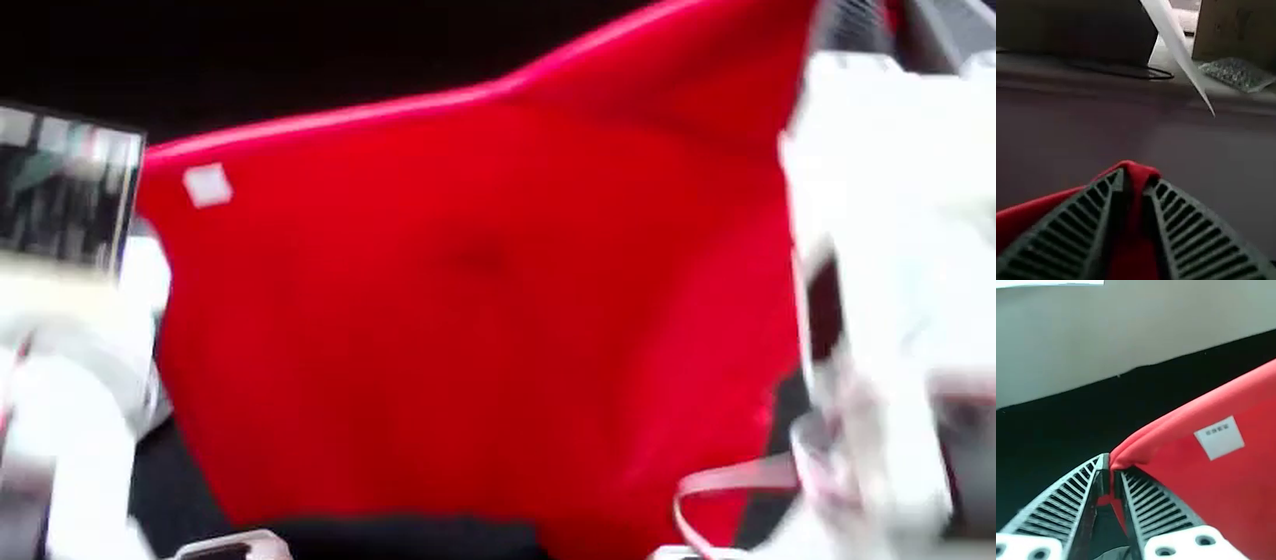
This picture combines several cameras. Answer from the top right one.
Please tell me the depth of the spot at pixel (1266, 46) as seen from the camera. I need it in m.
0.476
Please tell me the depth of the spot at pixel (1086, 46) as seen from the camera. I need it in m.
0.442
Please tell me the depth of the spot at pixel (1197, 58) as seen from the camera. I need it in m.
0.490
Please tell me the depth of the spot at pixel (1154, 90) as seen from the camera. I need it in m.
0.440
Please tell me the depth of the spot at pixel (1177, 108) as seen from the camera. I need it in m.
0.455
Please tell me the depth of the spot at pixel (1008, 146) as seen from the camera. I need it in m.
0.487
